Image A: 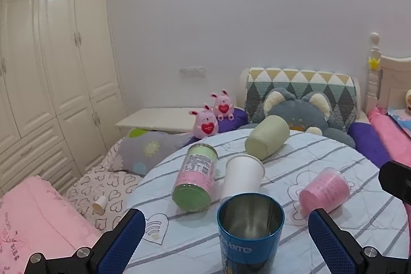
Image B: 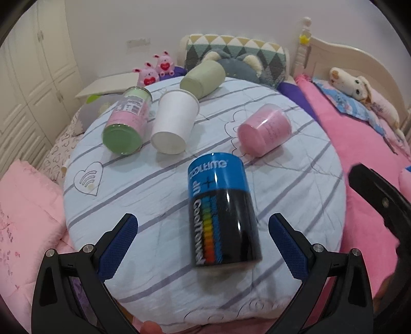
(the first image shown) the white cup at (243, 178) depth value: 12.4 inches
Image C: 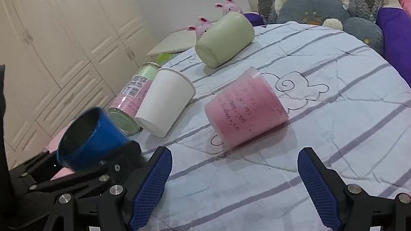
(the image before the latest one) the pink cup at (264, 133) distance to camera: 7.8 inches
